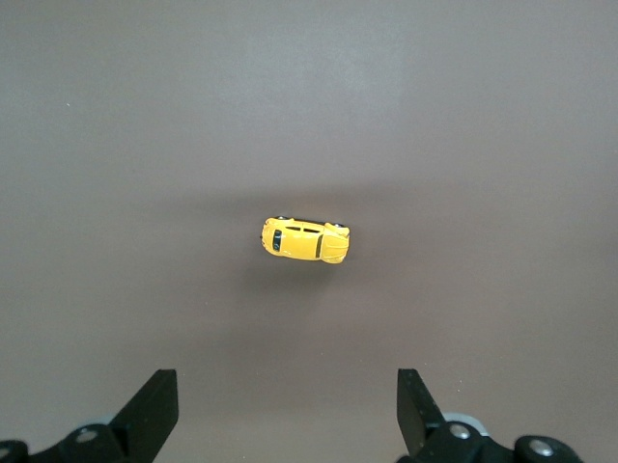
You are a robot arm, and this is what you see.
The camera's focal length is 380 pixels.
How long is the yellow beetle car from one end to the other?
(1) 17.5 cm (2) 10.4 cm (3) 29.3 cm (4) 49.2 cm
2
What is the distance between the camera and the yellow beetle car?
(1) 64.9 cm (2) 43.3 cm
2
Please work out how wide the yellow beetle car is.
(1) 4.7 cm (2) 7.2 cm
1
